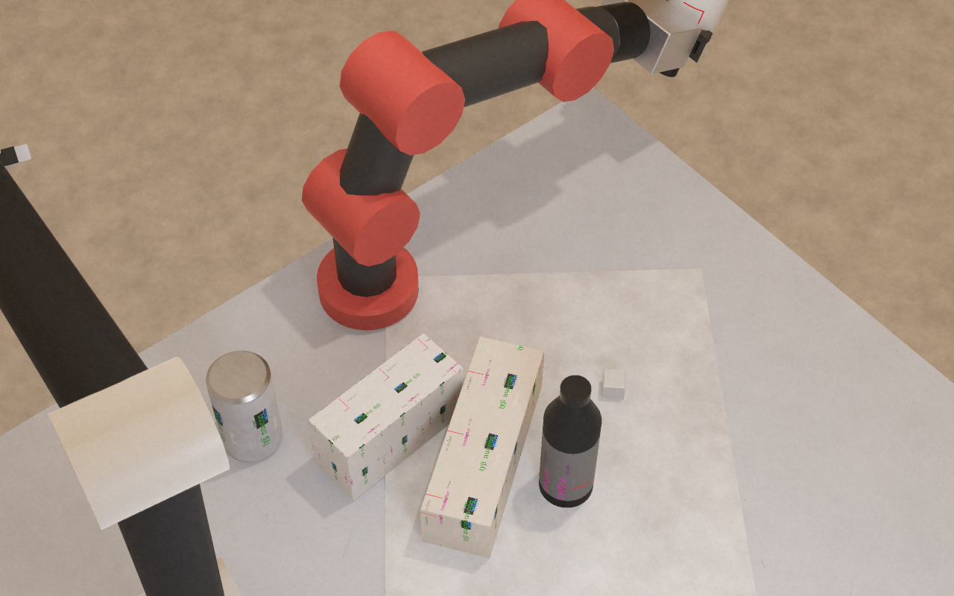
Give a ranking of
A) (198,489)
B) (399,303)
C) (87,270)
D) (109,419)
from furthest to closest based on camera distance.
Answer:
1. (87,270)
2. (399,303)
3. (198,489)
4. (109,419)

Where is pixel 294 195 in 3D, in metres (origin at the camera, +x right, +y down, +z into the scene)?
(-0.384, -0.215, 2.976)

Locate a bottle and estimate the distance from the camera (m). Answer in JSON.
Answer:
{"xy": [569, 445], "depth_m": 1.384}

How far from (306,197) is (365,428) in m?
0.267

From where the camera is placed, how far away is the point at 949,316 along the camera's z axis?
9.144 feet

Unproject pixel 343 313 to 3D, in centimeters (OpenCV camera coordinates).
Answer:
(-15.0, 1.7, 160.0)

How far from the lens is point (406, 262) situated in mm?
1638

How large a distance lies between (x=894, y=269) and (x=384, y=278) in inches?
62.26

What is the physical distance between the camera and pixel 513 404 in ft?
4.856

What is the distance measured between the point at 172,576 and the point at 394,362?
0.488 metres

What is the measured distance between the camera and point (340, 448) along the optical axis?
1.424 m

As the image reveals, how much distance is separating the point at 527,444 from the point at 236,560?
330 millimetres

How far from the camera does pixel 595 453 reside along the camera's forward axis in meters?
1.424

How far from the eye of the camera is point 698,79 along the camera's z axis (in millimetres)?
3187

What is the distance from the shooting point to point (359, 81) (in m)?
1.430

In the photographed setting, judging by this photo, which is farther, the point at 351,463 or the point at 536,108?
the point at 536,108

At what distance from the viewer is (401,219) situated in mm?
1512

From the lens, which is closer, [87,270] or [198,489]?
[198,489]
